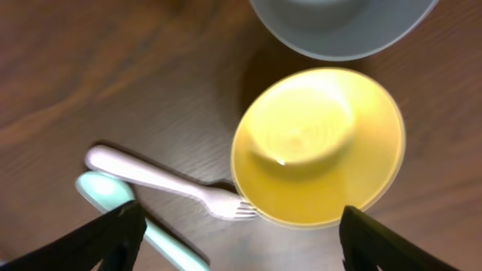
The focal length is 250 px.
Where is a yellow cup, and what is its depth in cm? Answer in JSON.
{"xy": [318, 142], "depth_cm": 20.8}
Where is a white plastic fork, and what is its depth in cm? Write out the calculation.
Position in the image: (228, 207)
Edge pixels: (87, 153), (255, 216)
Apparent size = sqrt((255 - 87)**2 + (216 - 153)**2) = 179 px
True size ~ 15.8 cm
Distance from the camera = focal length * true size / apparent size = 250 * 15.8 / 179 = 22.1 cm
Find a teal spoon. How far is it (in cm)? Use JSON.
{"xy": [104, 190], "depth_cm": 21.2}
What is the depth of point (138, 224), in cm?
9.3
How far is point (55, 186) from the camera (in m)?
0.21
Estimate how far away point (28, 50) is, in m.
0.17
